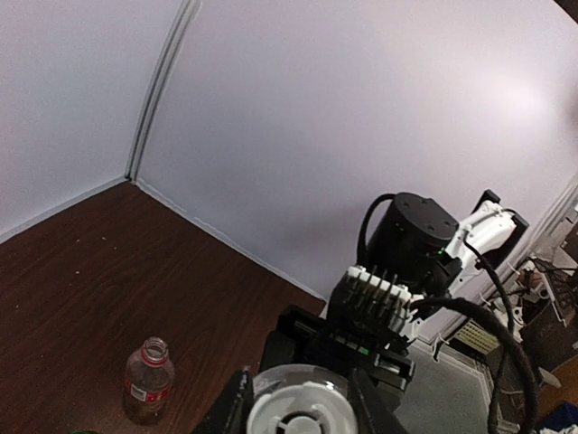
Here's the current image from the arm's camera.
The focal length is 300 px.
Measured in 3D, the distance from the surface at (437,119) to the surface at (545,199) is 34.9 cm.
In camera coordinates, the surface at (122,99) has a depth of 59.2 cm.
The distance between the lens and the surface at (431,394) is 62.5 cm.
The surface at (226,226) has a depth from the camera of 80.0 cm.
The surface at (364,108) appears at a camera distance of 61.1 cm.
